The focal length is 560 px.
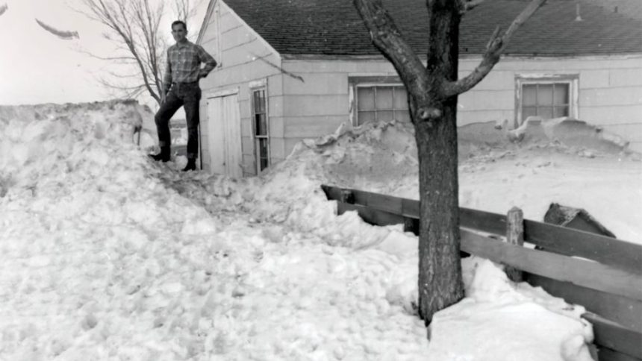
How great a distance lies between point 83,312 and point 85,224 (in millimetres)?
2184

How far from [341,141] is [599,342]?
6.43 metres

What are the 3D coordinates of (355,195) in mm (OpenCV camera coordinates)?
(483, 203, 7730)

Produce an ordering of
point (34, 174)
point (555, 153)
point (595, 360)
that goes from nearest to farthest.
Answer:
1. point (595, 360)
2. point (34, 174)
3. point (555, 153)

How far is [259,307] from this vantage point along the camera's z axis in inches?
204

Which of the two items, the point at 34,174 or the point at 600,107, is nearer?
the point at 34,174

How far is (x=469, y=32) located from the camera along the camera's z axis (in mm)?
13438

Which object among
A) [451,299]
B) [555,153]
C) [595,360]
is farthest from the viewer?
[555,153]

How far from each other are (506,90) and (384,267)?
7.80 meters

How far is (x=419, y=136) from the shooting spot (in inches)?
198

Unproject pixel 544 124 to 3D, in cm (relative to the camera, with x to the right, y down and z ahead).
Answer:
(449, -113, 1115)

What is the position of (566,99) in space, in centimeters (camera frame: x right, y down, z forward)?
(561, -185, 1270)

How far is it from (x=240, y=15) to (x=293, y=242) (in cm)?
745

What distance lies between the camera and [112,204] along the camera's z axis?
289 inches

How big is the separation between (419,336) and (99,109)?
260 inches

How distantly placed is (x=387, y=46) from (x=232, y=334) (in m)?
2.86

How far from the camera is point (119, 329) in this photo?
15.6ft

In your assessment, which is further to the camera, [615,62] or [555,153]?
[615,62]

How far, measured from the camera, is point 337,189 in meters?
8.07

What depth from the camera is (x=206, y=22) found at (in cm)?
1501

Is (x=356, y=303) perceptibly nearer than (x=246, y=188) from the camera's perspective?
Yes

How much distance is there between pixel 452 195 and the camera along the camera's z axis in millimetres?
5012

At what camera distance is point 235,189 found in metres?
9.05
